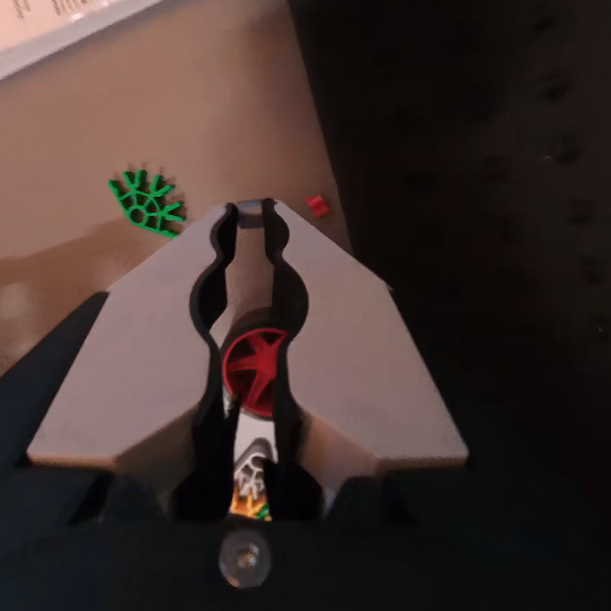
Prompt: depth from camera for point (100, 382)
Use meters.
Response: It's roughly 0.073 m from the lens.

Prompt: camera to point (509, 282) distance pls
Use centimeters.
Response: Estimated at 16.3 cm.

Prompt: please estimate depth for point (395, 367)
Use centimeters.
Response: About 8.2 cm from the camera.

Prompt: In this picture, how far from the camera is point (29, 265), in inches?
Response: The camera is 7.3 in from point (29, 265).

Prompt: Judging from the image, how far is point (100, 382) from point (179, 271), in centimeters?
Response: roughly 3.3 cm

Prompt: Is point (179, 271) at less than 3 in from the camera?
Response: nope

